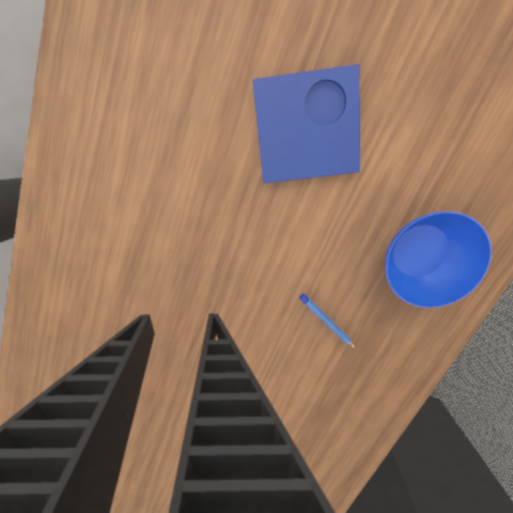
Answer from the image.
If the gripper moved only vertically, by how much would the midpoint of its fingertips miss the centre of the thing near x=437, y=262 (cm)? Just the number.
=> 20.6
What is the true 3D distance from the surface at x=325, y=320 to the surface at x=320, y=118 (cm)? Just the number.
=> 21.7
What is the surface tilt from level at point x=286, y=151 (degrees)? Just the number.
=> 0
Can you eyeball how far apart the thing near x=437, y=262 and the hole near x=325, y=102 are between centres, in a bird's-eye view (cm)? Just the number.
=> 18.4
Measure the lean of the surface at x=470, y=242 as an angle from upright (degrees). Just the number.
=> 30
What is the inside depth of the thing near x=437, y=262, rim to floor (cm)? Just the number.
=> 3.5
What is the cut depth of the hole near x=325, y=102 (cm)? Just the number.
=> 0.5
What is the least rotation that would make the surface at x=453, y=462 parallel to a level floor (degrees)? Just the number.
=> 90
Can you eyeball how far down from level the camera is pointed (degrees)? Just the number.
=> 72
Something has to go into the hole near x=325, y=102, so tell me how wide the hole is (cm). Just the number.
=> 3.9
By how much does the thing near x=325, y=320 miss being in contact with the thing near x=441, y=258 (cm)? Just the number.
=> 8.0
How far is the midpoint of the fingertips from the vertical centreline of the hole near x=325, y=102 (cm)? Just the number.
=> 14.3
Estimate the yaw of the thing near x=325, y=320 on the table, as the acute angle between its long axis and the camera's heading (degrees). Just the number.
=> 49
